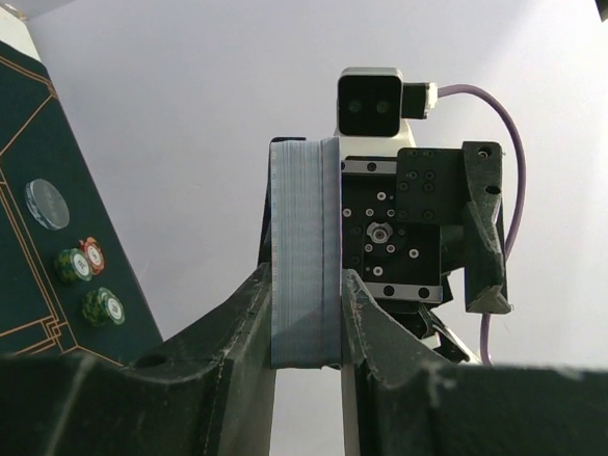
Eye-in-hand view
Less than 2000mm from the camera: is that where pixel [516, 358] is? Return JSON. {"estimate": true}
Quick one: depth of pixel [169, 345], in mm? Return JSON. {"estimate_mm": 85}
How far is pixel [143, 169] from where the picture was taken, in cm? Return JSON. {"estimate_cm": 74.3}
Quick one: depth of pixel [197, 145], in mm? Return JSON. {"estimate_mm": 744}
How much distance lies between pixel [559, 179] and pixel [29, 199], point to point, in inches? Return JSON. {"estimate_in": 31.2}
